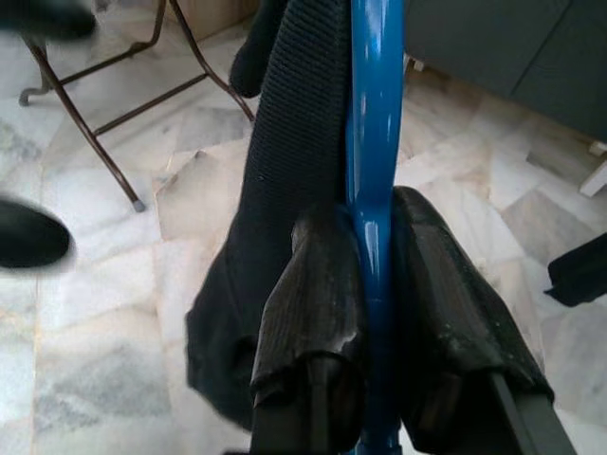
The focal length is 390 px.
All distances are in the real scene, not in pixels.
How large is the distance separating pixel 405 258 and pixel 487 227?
1.158m

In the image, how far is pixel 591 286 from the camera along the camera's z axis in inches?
36.09

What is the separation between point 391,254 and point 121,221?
3.481ft

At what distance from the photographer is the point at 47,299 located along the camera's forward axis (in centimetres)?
87.7

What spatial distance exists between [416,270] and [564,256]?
1152 millimetres

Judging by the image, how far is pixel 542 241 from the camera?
1093 mm

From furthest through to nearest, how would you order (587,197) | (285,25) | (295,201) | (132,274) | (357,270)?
(587,197) > (132,274) > (295,201) > (285,25) > (357,270)

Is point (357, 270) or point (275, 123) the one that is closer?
point (357, 270)

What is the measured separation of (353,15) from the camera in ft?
0.237

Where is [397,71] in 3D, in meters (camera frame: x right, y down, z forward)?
(0.017, -0.028, 0.069)

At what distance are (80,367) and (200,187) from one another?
0.536 meters

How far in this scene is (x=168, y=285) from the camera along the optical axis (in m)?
0.916

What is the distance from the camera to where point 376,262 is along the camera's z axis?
7.2 cm

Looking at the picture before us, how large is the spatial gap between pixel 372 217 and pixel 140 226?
103.2 centimetres

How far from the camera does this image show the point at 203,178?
111.9cm

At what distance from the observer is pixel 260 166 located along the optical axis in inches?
4.21

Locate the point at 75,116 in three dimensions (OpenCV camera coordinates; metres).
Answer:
(-0.616, -0.291, 1.026)

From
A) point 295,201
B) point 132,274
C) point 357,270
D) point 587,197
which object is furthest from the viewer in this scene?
point 587,197

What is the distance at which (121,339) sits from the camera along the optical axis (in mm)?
838

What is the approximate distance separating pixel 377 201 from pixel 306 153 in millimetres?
30

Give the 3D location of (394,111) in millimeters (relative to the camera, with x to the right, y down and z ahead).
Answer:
(17, -20, 70)

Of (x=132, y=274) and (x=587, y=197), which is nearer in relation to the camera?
(x=132, y=274)

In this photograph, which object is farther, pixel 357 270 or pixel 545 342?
pixel 545 342
